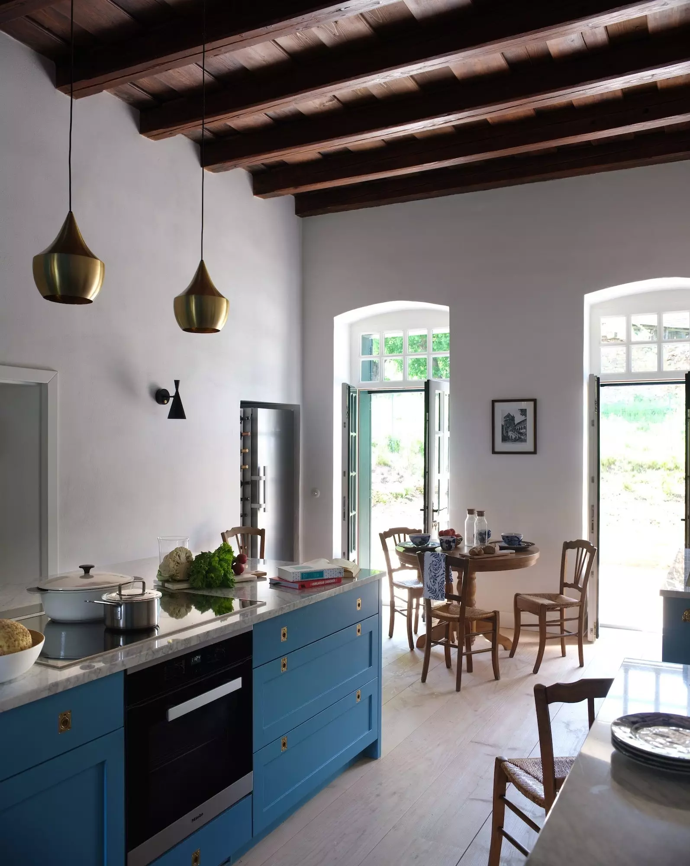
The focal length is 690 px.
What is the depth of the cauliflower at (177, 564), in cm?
308.0
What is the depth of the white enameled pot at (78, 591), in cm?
242.8
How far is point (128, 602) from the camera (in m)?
2.332
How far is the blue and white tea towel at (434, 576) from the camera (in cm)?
475.8
